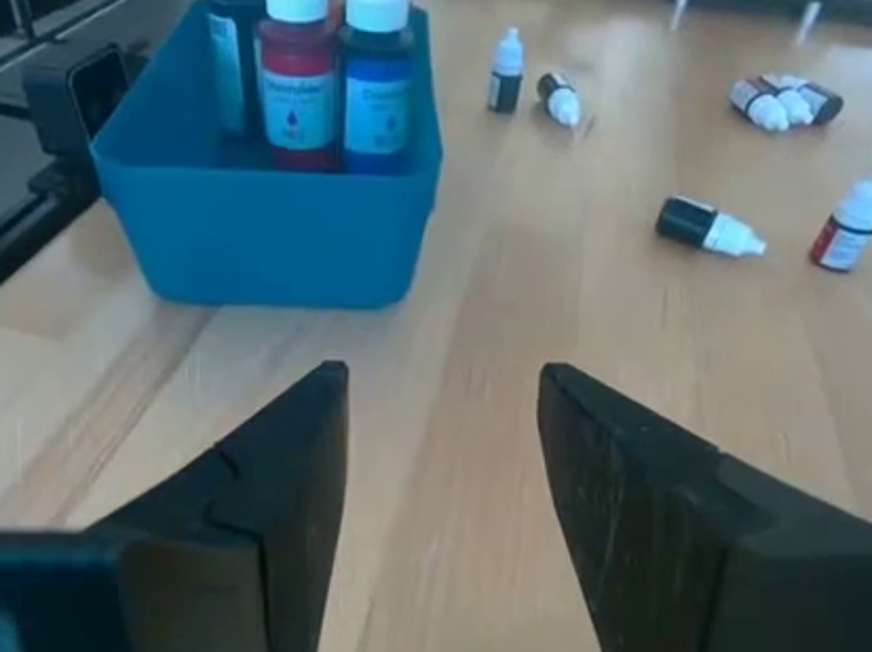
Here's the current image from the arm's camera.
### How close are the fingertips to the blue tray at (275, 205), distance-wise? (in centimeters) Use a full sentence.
The Euclidean distance from the gripper fingertips to the blue tray at (275, 205) is 14.6 cm.

